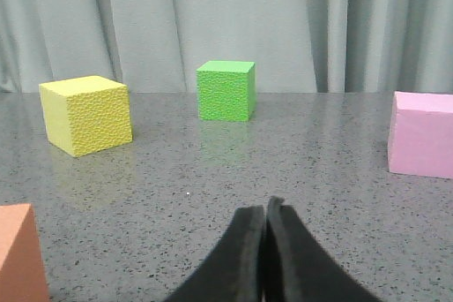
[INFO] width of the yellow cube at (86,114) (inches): 3.3
